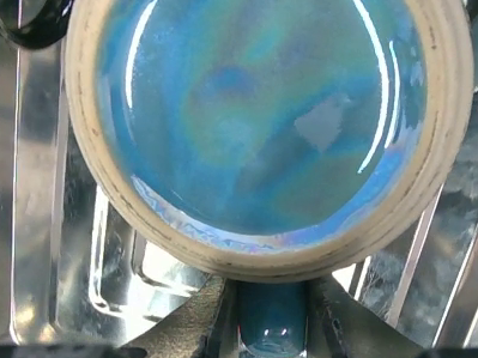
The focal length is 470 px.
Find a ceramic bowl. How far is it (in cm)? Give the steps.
Location: (268, 93)
Edge pixels: (68, 98), (471, 98)
Size in pixels = 471 - 68 = 403 px
Physical size ≈ 8.0 cm
Depth = focal length * physical size / size in pixels = 470 * 8.0 / 403 = 9.3 cm
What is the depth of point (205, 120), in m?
0.094
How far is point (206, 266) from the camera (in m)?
0.102
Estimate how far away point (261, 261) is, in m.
0.099
